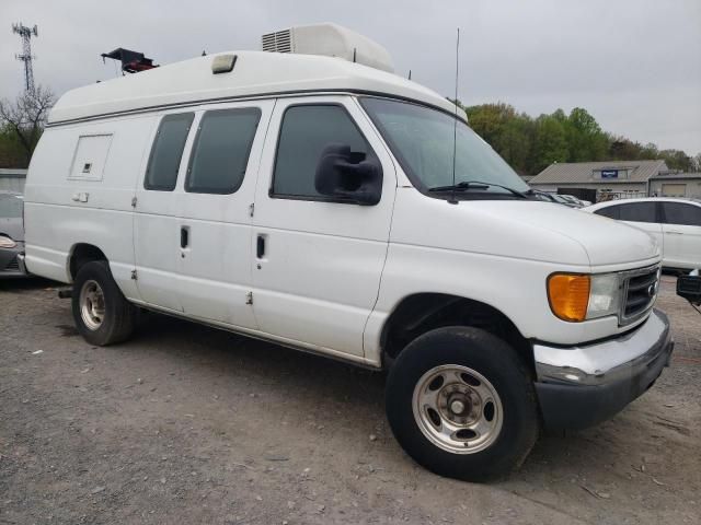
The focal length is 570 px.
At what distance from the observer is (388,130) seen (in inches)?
140

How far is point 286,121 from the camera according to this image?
3963 millimetres

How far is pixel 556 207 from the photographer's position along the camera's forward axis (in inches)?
148

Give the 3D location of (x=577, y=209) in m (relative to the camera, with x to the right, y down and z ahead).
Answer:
(1.59, -0.37, 4.02)

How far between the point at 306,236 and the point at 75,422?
79.1 inches

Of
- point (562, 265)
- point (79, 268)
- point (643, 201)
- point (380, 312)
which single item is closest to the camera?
point (562, 265)

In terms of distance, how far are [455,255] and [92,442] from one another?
2.52m

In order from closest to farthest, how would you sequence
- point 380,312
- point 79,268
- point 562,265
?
point 562,265
point 380,312
point 79,268

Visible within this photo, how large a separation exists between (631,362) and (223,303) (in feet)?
8.89

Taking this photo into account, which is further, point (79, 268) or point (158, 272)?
point (79, 268)

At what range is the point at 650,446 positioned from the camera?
376 cm

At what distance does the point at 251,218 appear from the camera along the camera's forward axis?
4.00 m

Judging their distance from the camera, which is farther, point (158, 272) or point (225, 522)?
point (158, 272)

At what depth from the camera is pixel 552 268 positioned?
2.82 metres

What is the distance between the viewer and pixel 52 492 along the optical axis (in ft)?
9.95

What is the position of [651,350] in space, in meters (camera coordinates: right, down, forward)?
(1.69, 0.50, 3.22)

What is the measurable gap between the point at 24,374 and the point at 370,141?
354 cm

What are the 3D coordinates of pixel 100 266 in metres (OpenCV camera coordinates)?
(-2.32, 0.04, 5.31)

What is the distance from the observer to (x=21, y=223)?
8742 millimetres

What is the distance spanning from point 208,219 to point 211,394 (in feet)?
4.46

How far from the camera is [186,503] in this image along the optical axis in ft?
9.71

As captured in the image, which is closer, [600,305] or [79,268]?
[600,305]

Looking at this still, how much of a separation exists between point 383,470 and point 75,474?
5.74ft
